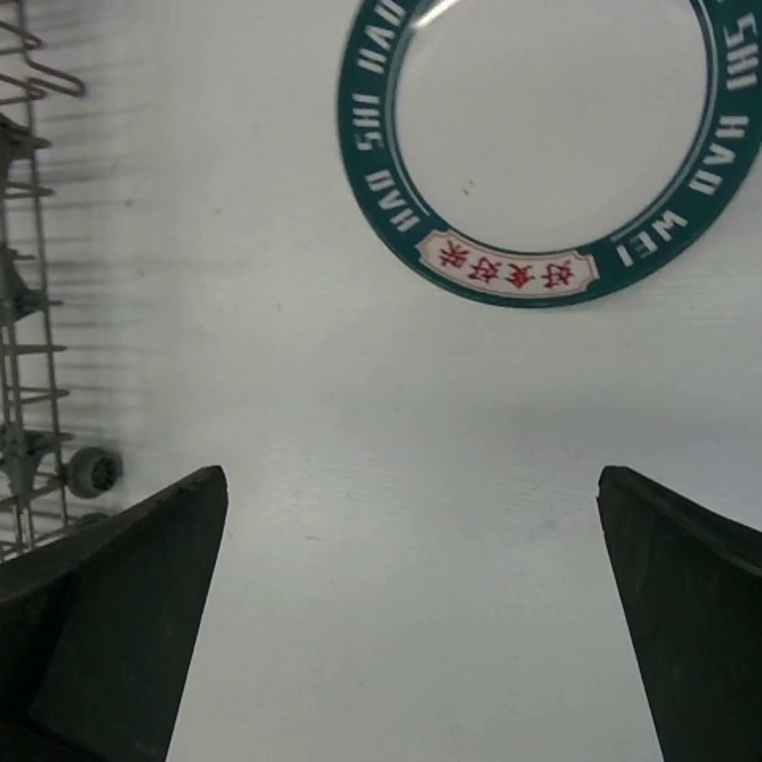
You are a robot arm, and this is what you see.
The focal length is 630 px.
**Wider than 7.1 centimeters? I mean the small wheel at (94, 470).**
no

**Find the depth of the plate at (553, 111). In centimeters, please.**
about 32 centimeters

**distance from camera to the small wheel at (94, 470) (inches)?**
about 16 inches

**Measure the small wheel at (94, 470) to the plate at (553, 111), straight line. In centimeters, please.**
about 36 centimeters

